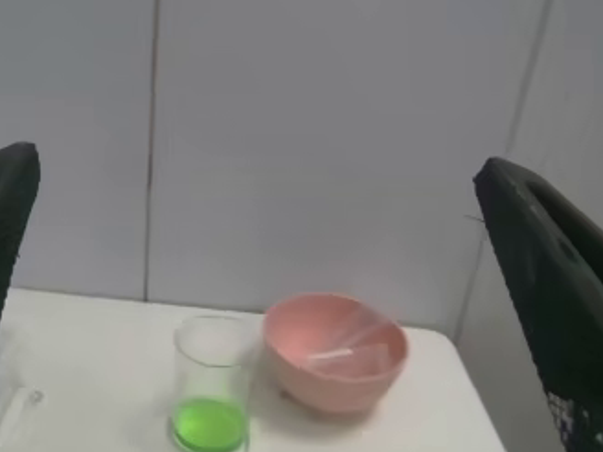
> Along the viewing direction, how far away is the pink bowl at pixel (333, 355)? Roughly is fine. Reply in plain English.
It's about 68 cm away.
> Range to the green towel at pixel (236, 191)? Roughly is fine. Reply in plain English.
I'd need a view that shows the green towel, and this one doesn't.
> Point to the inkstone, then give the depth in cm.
I can't find the inkstone in this picture.
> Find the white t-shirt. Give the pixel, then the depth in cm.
This photo doesn't show any white t-shirt.
